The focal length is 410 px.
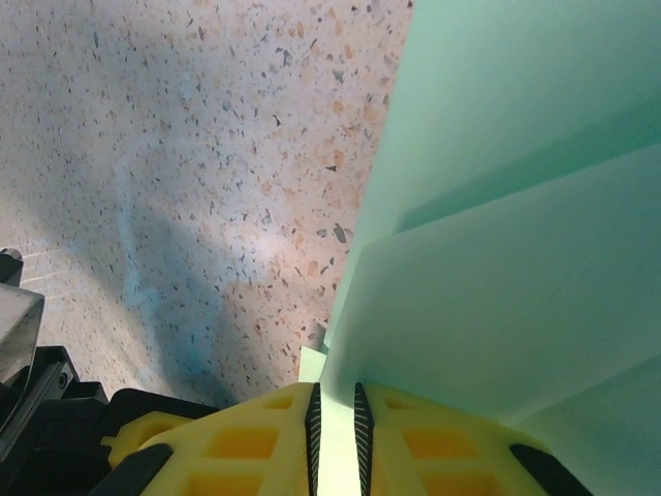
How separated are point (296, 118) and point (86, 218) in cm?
16.5

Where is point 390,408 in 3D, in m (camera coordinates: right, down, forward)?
(0.011, 0.029, 0.074)

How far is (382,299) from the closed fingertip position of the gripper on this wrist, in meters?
0.026

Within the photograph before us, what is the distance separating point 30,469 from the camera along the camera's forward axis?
116 mm

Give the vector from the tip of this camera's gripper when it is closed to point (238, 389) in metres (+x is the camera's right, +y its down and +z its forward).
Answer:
(-0.037, 0.017, 0.060)

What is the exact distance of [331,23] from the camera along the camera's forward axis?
88 mm

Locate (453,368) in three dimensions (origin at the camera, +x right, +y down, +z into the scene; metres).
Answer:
(0.026, 0.025, 0.087)

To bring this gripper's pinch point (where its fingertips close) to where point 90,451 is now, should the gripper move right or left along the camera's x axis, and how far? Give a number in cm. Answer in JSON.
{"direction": "left", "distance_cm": 7.4}

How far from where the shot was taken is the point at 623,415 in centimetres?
6.9

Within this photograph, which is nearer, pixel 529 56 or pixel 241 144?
pixel 529 56

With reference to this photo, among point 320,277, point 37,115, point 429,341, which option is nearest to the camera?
point 429,341

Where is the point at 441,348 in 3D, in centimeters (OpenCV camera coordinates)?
(2.4, 2.1, 8.8)

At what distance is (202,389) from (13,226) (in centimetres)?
26.1

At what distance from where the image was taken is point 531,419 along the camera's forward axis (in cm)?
7.9

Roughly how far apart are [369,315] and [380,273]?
0.012 m

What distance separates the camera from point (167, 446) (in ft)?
0.204

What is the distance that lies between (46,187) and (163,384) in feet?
0.475

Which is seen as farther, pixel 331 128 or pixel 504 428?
pixel 331 128

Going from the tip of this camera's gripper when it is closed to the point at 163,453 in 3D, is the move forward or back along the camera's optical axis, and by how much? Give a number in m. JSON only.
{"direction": "back", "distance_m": 0.033}

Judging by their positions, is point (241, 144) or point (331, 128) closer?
point (331, 128)

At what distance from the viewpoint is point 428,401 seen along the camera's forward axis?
0.077 meters

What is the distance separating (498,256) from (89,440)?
0.128 m

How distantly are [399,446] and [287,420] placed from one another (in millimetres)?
20

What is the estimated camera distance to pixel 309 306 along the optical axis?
11.5cm

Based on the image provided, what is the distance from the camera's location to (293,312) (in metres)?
0.120

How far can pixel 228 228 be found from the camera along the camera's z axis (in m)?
0.132

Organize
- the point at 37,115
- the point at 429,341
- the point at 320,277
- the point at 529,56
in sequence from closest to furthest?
1. the point at 529,56
2. the point at 429,341
3. the point at 320,277
4. the point at 37,115
